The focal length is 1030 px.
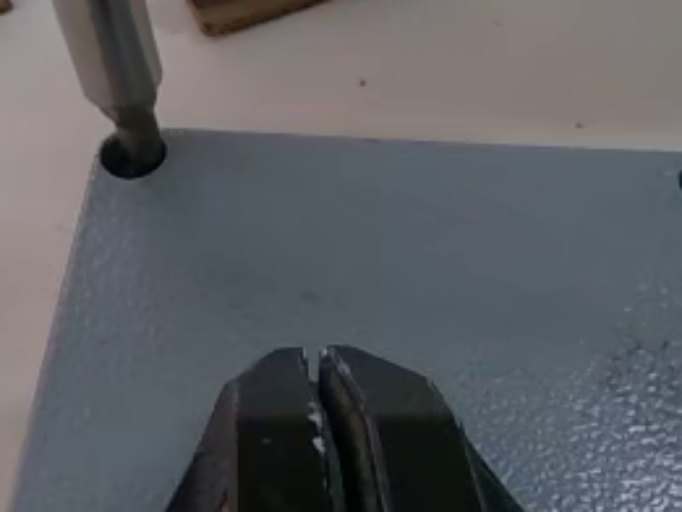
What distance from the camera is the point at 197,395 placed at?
0.339 ft

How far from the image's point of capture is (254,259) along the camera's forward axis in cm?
11.4

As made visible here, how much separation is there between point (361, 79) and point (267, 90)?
1.9cm

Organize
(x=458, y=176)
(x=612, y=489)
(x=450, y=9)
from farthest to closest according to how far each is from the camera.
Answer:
1. (x=450, y=9)
2. (x=458, y=176)
3. (x=612, y=489)

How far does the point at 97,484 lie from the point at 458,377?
0.124 feet

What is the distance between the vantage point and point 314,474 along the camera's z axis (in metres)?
0.076

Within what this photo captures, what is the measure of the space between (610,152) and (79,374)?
0.067 meters

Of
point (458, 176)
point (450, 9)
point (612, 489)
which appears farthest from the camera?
point (450, 9)

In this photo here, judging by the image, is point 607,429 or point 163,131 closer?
point 607,429

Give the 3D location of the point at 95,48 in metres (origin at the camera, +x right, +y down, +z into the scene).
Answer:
(-0.028, -0.023, 0.114)

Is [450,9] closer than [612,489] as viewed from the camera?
No

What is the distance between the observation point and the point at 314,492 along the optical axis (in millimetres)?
73

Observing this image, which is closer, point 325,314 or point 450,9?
point 325,314

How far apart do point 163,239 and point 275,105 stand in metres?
0.099

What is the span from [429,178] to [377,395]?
0.126 ft

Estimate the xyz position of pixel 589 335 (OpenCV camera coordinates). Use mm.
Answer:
(25, 8, 110)

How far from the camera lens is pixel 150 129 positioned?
124 mm

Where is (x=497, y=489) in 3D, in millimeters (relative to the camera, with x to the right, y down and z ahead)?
(12, 18, 79)

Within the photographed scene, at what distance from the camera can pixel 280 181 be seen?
0.397 ft

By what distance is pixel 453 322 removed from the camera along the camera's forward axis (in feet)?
0.363

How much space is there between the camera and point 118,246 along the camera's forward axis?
0.380 ft

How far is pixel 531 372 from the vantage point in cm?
10.7
